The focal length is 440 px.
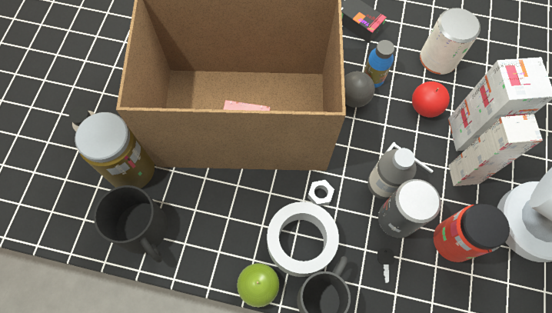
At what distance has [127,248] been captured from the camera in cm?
68.7

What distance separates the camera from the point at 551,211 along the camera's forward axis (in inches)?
24.03

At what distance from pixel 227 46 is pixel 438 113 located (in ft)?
1.291

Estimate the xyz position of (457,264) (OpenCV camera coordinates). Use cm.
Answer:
(30.0, 17.8, 72.7)

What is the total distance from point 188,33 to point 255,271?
40.4 centimetres

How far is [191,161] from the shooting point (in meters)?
0.752

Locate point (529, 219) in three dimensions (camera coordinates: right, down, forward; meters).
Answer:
(0.403, 0.100, 0.701)

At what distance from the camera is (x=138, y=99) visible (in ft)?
2.152

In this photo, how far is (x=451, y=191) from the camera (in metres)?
0.772

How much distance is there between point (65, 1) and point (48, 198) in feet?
1.373

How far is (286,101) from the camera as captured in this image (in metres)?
0.829

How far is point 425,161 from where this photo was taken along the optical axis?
792mm

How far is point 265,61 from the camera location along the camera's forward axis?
0.814 m

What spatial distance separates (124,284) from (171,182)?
80.3 cm

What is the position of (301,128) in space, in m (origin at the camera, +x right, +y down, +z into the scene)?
(0.036, -0.039, 0.621)

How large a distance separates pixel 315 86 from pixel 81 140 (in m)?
0.424

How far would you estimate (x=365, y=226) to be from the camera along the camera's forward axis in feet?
2.456

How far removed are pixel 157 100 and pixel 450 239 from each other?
528mm
